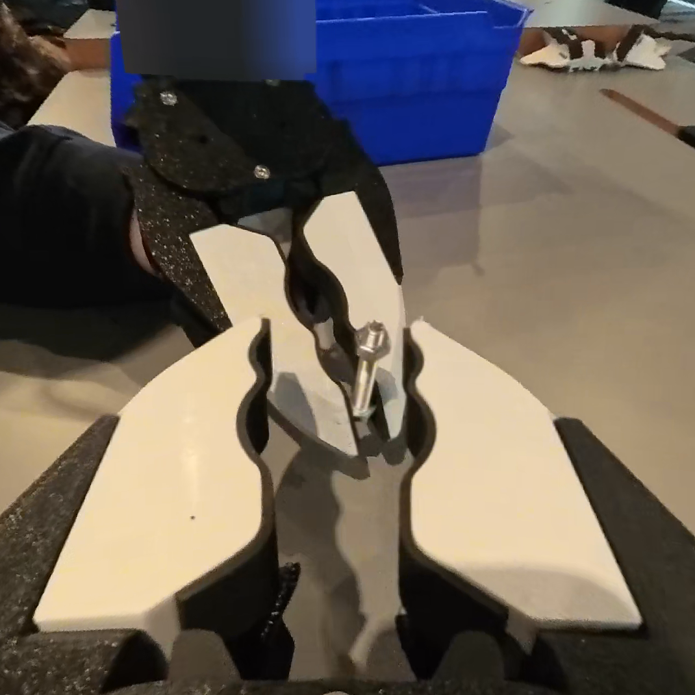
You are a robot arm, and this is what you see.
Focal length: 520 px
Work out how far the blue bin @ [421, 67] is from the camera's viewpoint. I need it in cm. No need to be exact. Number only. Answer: 38
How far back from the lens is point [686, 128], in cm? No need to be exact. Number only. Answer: 51
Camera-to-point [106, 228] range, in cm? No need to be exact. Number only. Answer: 25
